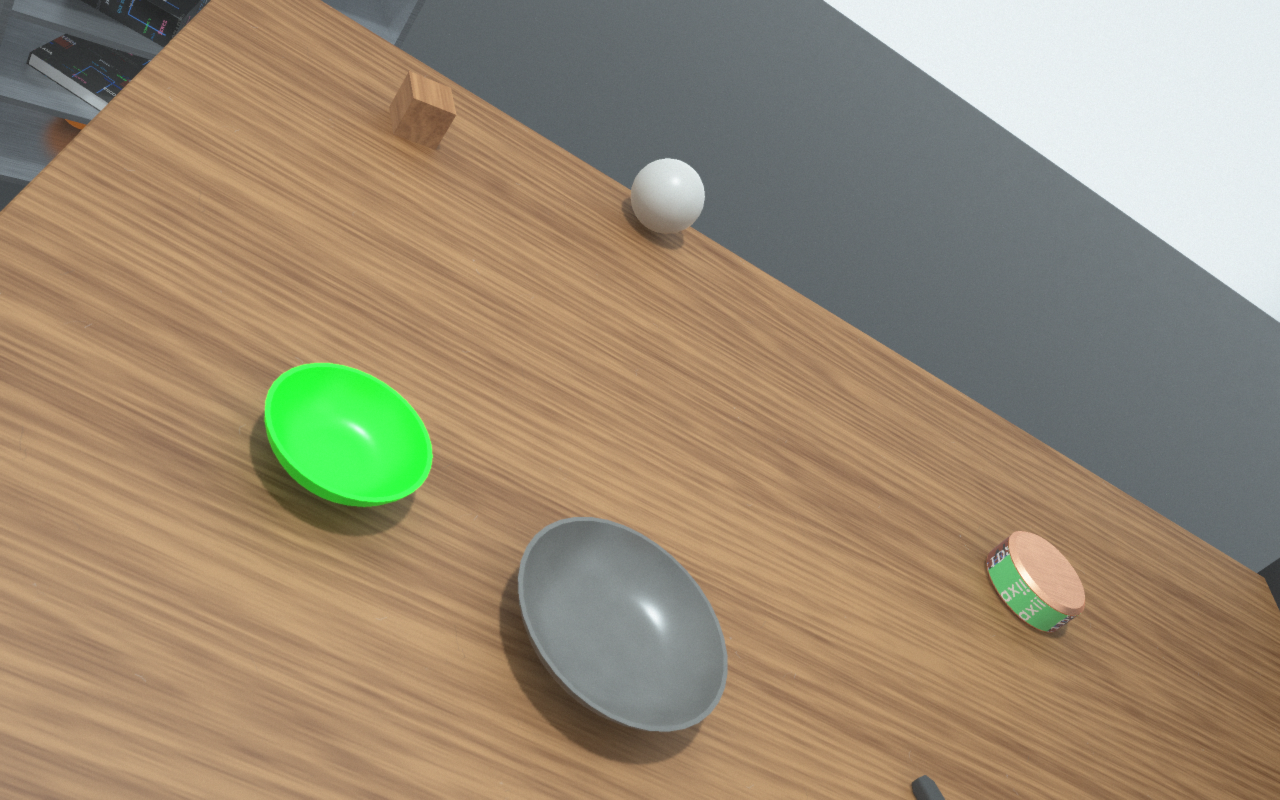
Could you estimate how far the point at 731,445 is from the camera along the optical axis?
928mm

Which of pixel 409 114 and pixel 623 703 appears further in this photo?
pixel 409 114

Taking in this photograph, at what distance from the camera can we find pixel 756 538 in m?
0.866

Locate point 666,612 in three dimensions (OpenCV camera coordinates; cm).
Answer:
(1.6, 13.2, 74.2)

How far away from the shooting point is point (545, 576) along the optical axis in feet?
2.313

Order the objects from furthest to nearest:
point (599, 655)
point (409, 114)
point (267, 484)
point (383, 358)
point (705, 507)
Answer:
1. point (409, 114)
2. point (705, 507)
3. point (383, 358)
4. point (599, 655)
5. point (267, 484)

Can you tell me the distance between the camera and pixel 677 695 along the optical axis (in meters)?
0.700

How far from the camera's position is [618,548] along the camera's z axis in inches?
29.27

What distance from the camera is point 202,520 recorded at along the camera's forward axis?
60.9 cm

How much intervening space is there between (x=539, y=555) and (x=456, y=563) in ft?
0.159

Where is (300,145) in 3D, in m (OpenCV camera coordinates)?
(-0.248, -0.186, 0.870)

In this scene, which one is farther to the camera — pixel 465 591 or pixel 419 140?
pixel 419 140

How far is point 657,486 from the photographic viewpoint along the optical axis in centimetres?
84.1

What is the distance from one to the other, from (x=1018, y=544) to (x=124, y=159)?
0.747 meters

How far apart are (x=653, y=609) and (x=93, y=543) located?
1.071 feet

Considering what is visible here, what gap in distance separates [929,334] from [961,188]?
4.193 ft

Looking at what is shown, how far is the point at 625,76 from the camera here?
3369 mm
